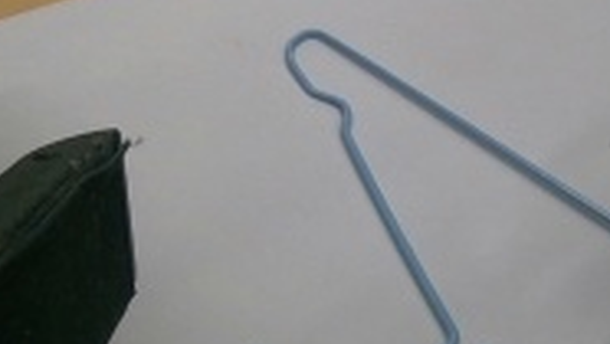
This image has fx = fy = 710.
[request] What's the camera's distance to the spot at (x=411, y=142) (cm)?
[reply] It's about 35.6 cm away.
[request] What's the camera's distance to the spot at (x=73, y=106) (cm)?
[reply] It's about 37.4 cm away.
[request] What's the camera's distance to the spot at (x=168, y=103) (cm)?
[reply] It's about 37.6 cm away.
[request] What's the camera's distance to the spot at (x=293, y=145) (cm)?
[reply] It's about 35.4 cm away.
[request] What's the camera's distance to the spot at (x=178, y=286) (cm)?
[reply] It's about 29.6 cm away.
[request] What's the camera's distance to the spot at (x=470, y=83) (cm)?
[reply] It's about 39.0 cm away.
